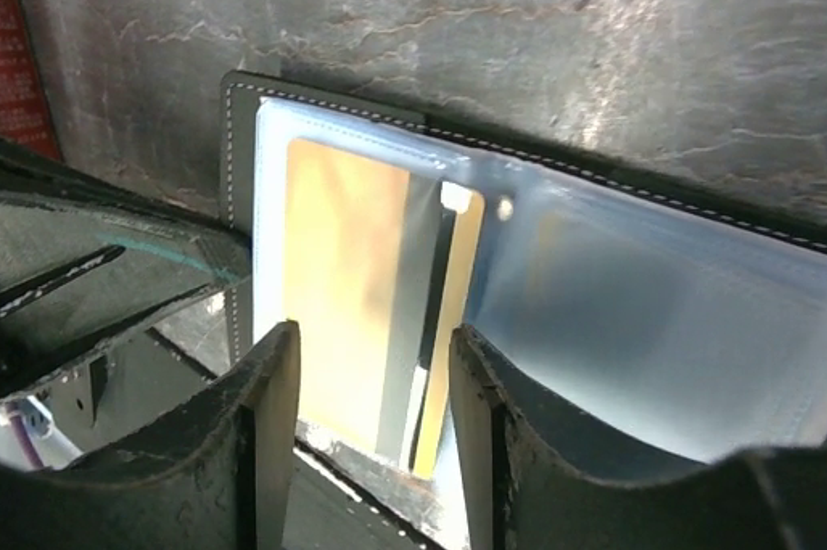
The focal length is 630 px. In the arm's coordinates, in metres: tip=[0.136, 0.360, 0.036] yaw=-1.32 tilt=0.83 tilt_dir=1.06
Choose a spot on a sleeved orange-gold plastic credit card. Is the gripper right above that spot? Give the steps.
Sleeved orange-gold plastic credit card: pixel (345, 269)
Spot straight below the gripper: (403, 319)
Gap right in the picture ≈ -0.017 m
Gap up in the picture ≈ 0.011 m
Picture right, in the arm's axes = (cos(yaw), sin(yaw)) = (cos(-1.32), sin(-1.32)) = (0.248, -0.969)
Picture up, in the arm's axes = (-sin(yaw), cos(yaw)) = (0.969, 0.248)
Move = gap right × picture right + gap up × picture up = -0.017 × (0.248, -0.969) + 0.011 × (0.969, 0.248) = (0.006, 0.019) m
Goal = tip + move = (0.136, 0.360) + (0.006, 0.019) = (0.142, 0.379) m
Length of the move = √(0.006² + 0.019²) = 0.01992 m
Lined up (within 0.02 m)? 0.01992 < 0.02, so yes
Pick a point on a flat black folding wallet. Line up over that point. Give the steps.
Flat black folding wallet: pixel (673, 301)
Spot straight below the gripper: (403, 319)
Gap right in the picture ≈ 0.060 m
Gap up in the picture ≈ 0.017 m
Picture right, in the arm's axes = (cos(yaw), sin(yaw)) = (cos(-1.32), sin(-1.32)) = (0.248, -0.969)
Picture up, in the arm's axes = (-sin(yaw), cos(yaw)) = (0.969, 0.248)
Move = gap right × picture right + gap up × picture up = 0.060 × (0.248, -0.969) + 0.017 × (0.969, 0.248) = (0.031, -0.054) m
Goal = tip + move = (0.136, 0.360) + (0.031, -0.054) = (0.167, 0.306) m
Length of the move = √(0.031² + (-0.054)²) = 0.062 m
Lined up before moving (within 0.02 m)? 0.062 ≥ 0.02, so no
